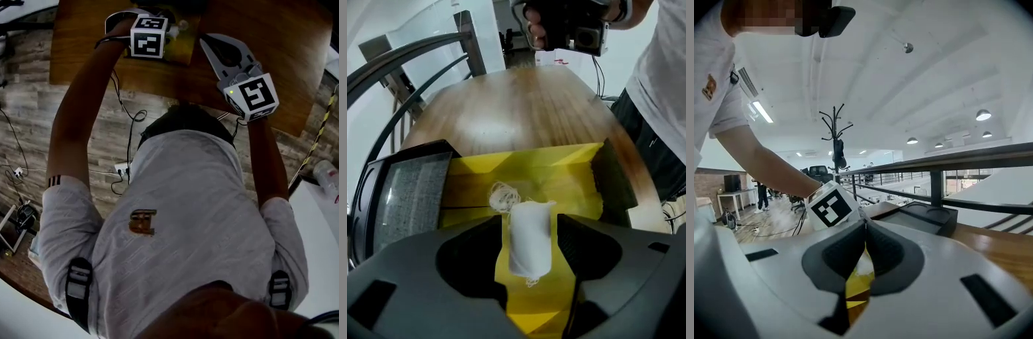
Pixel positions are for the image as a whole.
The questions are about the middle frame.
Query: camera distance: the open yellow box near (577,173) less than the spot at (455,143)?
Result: yes
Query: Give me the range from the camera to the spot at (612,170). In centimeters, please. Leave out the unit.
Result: 10
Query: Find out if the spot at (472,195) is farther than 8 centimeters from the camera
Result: yes
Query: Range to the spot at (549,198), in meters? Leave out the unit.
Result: 0.13
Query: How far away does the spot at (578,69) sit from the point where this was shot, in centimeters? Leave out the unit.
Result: 104
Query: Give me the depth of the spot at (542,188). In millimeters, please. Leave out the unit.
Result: 142
